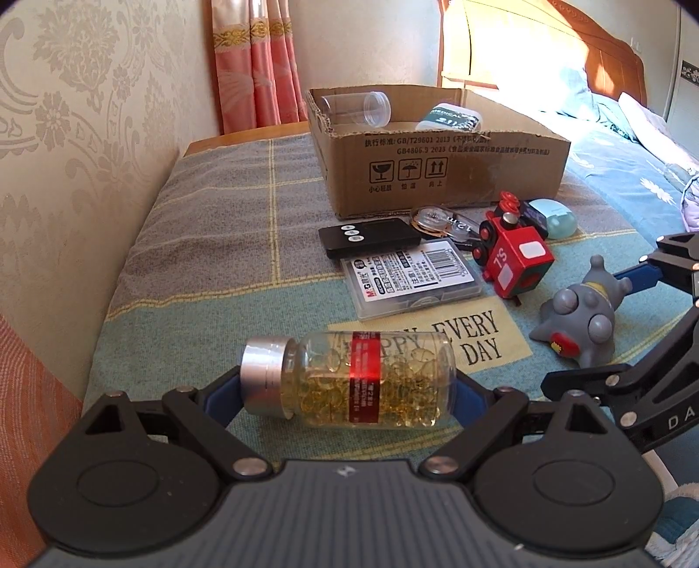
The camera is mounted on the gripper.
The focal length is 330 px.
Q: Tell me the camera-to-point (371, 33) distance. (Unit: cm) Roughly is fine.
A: 112 centimeters
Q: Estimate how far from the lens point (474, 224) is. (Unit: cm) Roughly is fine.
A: 25 centimeters
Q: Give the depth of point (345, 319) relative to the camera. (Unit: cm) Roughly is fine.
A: 20 centimeters
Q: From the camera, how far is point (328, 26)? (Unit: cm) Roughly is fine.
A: 106 centimeters
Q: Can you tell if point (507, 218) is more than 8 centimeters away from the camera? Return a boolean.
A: True
